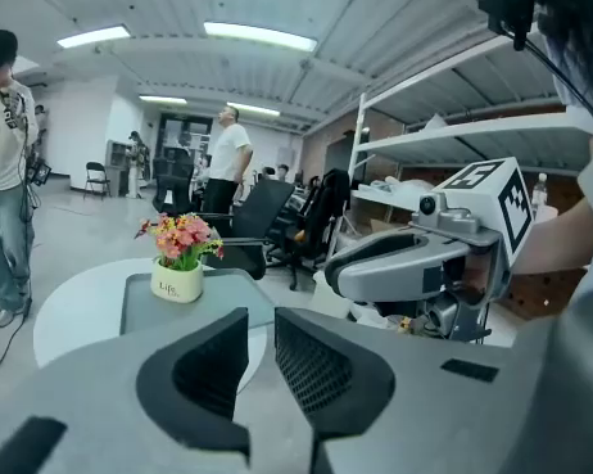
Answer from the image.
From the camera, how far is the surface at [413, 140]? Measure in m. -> Maybe 1.095m.
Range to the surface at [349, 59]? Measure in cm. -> Maybe 211.9cm.
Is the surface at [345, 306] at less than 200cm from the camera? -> Yep.
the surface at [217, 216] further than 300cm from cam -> Nope.
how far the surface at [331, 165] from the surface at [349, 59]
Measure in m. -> About 1.591m, straight-line.
